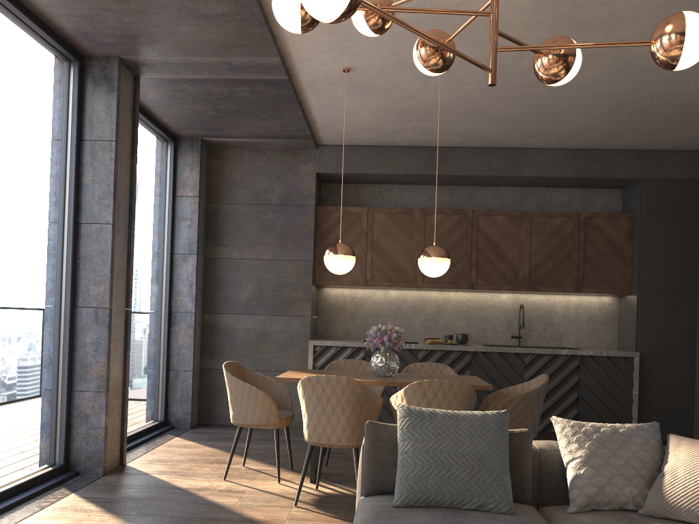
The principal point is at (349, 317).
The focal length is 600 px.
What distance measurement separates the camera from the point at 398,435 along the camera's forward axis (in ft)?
9.09

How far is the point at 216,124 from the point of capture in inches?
227

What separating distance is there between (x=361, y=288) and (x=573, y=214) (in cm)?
243

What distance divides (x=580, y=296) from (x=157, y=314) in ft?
15.0

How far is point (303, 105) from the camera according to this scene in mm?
5312

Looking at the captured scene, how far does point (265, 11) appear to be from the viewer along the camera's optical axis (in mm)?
3714

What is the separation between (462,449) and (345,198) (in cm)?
476

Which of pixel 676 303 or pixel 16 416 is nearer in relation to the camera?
pixel 16 416

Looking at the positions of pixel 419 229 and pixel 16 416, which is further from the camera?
pixel 419 229

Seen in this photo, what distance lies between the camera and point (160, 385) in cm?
612

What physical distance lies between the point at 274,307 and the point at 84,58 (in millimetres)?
2991

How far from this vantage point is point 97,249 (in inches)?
170

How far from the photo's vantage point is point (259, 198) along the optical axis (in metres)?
6.51

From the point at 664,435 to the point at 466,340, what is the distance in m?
2.22

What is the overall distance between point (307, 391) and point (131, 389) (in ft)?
7.98

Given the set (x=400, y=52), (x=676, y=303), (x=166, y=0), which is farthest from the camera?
(x=676, y=303)

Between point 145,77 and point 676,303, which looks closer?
point 145,77

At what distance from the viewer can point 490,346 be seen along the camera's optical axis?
623 centimetres

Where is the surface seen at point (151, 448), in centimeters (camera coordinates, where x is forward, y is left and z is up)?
(524, 172, -114)

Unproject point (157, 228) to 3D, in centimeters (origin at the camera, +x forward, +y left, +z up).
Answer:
(591, 188, 87)

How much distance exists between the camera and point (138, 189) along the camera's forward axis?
545 cm

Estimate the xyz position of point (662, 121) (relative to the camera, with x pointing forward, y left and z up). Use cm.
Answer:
(541, -281, 176)

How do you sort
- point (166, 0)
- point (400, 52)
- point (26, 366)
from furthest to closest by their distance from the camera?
point (400, 52) → point (26, 366) → point (166, 0)
